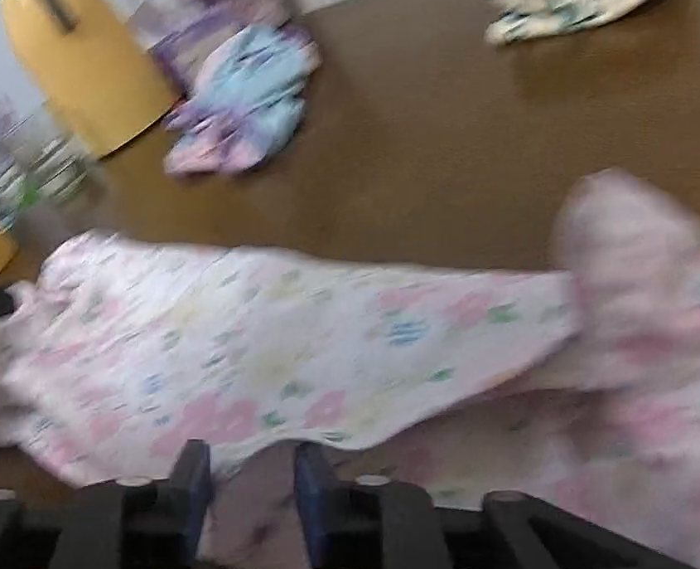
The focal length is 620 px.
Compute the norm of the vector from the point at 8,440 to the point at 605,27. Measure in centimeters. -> 35.2
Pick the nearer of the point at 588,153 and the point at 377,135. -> point at 588,153
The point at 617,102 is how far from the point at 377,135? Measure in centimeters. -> 11.8
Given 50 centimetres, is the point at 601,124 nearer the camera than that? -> Yes.
